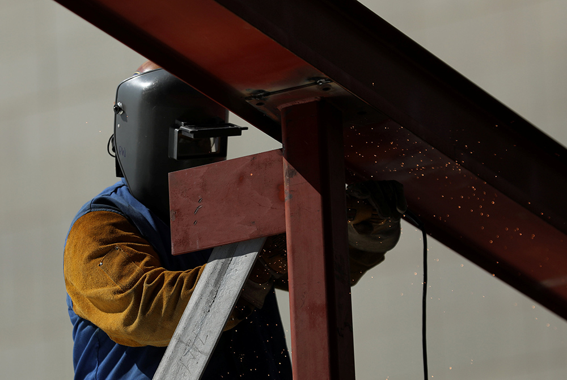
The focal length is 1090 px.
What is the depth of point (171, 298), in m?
2.07
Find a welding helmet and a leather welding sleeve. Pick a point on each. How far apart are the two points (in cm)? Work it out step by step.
Welding helmet: at (163, 133), depth ≈ 258.0 cm
Leather welding sleeve: at (124, 281), depth ≈ 216.5 cm
Gap in the image plane ≈ 31.7 cm
Depth gap = 258.0 - 216.5 = 41.5 cm
Total distance = sqrt(gap in the image plane^2 + depth gap^2) = sqrt(31.7^2 + 41.5^2) = 52.2 cm
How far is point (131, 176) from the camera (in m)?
2.58
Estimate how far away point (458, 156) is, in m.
1.82
